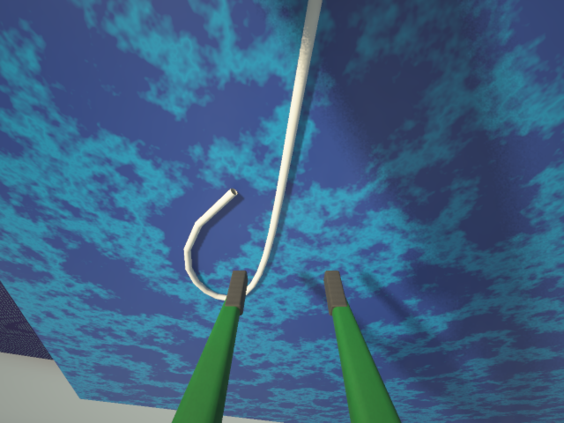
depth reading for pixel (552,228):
0.157 m
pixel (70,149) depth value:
0.129 m
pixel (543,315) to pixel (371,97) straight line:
0.316 m
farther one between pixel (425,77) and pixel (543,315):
Pixel (543,315)
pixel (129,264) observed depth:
0.199 m
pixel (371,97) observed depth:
0.107 m
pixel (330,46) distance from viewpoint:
0.095 m
